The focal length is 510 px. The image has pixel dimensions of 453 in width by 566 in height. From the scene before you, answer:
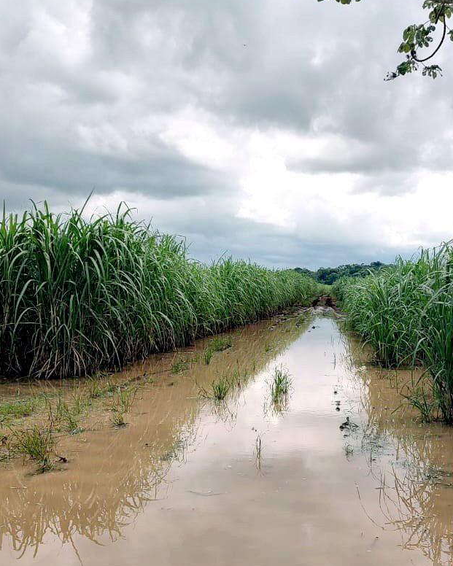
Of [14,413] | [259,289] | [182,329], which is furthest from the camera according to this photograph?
[259,289]

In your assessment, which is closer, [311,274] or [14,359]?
[14,359]

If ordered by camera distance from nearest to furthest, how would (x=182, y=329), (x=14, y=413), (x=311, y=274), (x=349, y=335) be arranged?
(x=14, y=413)
(x=182, y=329)
(x=349, y=335)
(x=311, y=274)

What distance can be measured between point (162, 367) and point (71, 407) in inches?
84.0

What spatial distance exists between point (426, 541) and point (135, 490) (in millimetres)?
1312

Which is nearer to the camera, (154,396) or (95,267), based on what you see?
(154,396)

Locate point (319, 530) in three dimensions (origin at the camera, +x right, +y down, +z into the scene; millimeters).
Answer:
(373, 979, 2029)

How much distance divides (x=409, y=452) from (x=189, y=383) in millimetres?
2645

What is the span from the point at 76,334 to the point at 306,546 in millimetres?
4129

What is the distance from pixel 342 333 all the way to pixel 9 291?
7183mm

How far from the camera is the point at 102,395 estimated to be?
459 cm

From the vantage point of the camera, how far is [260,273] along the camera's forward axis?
45.8 feet

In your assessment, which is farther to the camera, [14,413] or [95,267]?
[95,267]

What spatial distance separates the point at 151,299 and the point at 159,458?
3.75 metres

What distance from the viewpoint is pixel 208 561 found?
71.6 inches

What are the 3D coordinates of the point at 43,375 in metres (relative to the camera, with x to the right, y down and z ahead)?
(-1.89, 0.96, 5.52)

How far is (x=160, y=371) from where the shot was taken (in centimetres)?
595

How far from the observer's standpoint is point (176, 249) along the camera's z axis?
330 inches

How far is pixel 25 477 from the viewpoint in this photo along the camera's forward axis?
264 centimetres

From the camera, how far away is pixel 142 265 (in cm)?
630

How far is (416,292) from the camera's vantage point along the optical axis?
6.09 m

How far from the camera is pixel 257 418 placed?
3.89 metres

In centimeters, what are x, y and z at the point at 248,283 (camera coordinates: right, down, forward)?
(54, 1, 1224)
